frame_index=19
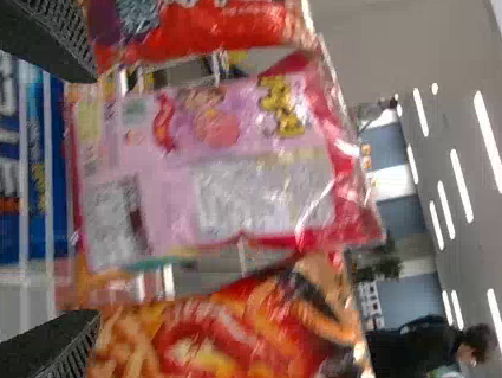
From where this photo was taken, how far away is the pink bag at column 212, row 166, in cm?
Approx. 32.4 centimeters.
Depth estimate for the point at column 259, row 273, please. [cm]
Approx. 32.6 centimeters.
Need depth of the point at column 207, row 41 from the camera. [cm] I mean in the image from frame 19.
Approx. 37.0 centimeters.
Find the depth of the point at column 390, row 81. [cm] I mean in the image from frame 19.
Approx. 198.7 centimeters.
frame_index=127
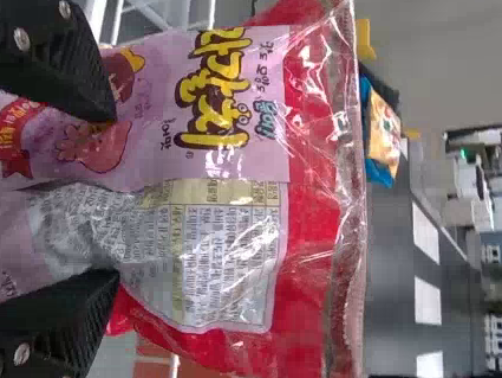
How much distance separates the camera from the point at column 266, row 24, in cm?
Approx. 17.1 centimeters.
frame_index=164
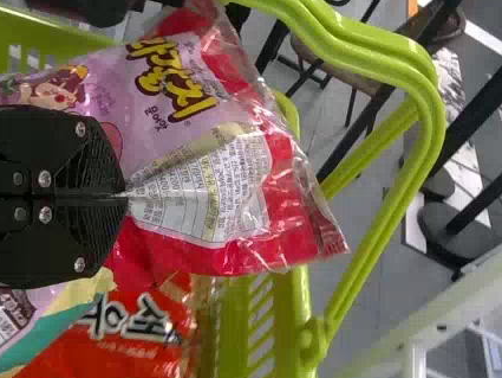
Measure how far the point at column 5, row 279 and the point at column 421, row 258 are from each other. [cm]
Approx. 189.1 centimeters.
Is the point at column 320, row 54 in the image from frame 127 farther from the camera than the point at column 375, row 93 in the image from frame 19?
No.
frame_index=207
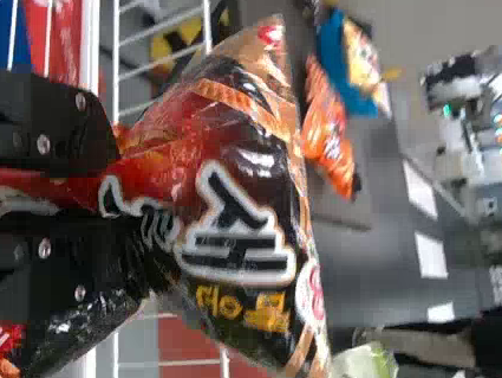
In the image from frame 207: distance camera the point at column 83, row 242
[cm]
Approx. 14.4 centimeters.
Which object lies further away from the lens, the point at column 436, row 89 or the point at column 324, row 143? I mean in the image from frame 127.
The point at column 436, row 89.
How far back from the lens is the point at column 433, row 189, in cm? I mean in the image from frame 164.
Approx. 211.6 centimeters.
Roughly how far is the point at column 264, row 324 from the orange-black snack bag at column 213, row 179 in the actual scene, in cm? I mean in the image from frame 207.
Approx. 4.6 centimeters.
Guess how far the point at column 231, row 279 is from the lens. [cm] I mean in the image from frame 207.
Approx. 13.9 centimeters.
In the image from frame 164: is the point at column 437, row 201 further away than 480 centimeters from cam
No.
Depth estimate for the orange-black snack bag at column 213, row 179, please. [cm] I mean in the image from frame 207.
Approx. 14.0 centimeters.
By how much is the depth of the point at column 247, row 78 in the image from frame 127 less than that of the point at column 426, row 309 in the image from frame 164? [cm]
7.7 centimeters.
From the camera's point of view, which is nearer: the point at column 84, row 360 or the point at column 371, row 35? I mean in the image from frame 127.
The point at column 84, row 360.
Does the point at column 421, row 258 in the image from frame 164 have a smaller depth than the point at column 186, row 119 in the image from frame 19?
No.
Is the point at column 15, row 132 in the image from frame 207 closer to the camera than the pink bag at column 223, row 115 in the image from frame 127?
Yes.
